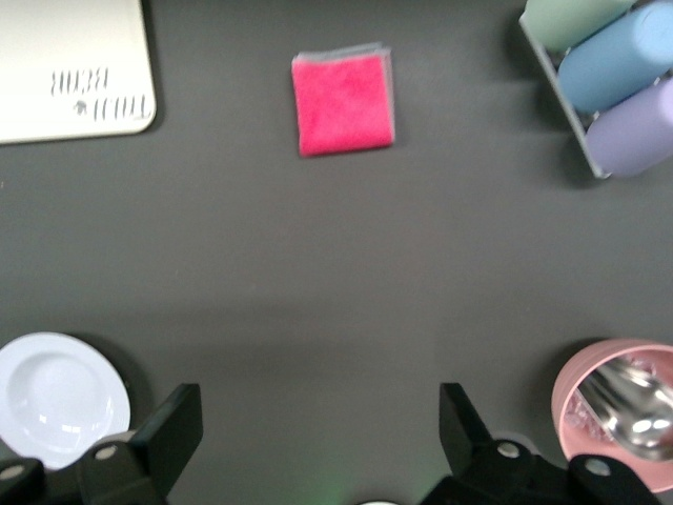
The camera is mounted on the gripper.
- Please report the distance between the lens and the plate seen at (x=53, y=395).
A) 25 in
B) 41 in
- A
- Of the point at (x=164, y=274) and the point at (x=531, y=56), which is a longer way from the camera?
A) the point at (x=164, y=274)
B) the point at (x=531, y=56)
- A
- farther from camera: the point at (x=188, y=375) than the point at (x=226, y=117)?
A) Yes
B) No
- A
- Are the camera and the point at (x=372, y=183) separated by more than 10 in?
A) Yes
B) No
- A
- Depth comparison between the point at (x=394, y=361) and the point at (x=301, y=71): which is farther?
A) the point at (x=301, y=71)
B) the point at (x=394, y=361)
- B
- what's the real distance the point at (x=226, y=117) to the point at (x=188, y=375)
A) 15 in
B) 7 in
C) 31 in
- A
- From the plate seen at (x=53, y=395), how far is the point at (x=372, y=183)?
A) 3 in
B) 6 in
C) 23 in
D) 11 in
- C
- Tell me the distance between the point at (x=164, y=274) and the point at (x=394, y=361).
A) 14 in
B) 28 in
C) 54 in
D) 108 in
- A
